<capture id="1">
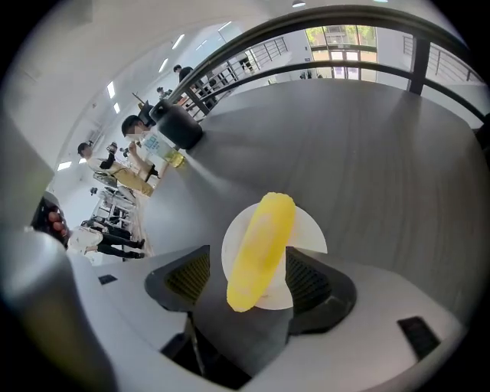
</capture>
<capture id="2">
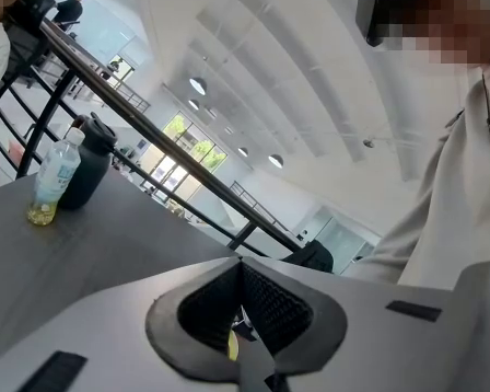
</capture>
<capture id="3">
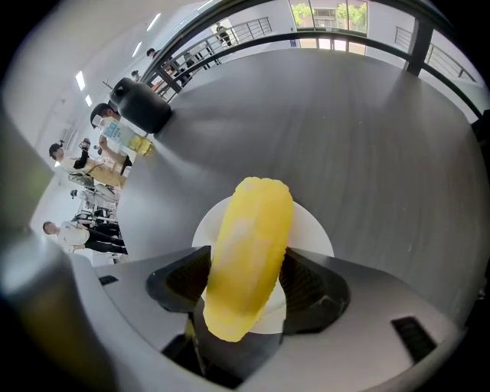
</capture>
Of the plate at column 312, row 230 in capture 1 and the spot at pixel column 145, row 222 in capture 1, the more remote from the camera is the spot at pixel column 145, row 222 in capture 1.
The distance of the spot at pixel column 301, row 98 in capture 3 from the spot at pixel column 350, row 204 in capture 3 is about 163 mm.
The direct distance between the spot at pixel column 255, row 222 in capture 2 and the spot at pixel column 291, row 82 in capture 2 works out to 3423 mm.
